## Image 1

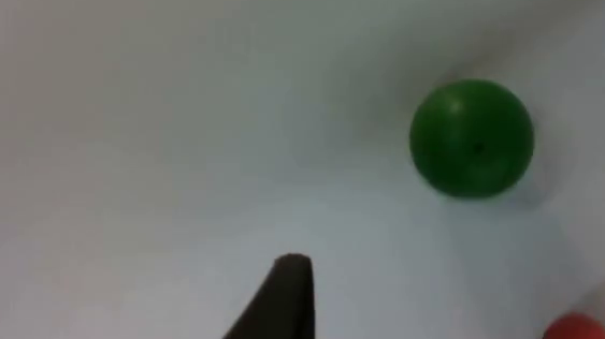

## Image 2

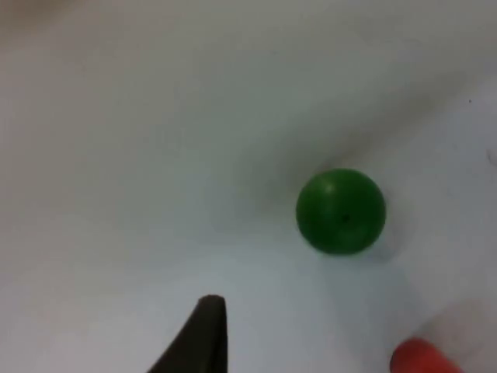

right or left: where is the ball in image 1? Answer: right
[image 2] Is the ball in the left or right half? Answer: right
